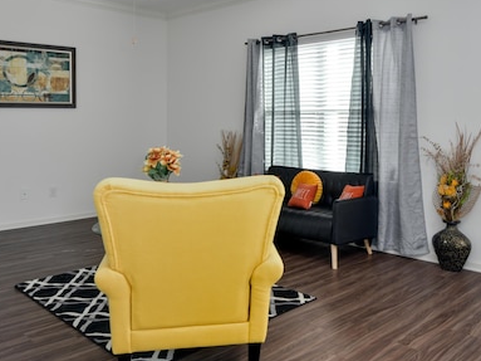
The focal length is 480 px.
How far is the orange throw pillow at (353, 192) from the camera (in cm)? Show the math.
Opposite edges: (341, 192), (364, 192)
Actual size ~ 20.8 cm
Size in the image = 364 - 341 = 23 px
Distance from the camera = focal length * actual size / size in the image = 480 * 20.8 / 23 = 434.1 cm
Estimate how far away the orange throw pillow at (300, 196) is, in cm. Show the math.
Opposite edges: (288, 200), (314, 200)
Actual size ~ 24.3 cm
Size in the image = 314 - 288 = 26 px
Distance from the camera = focal length * actual size / size in the image = 480 * 24.3 / 26 = 448.6 cm
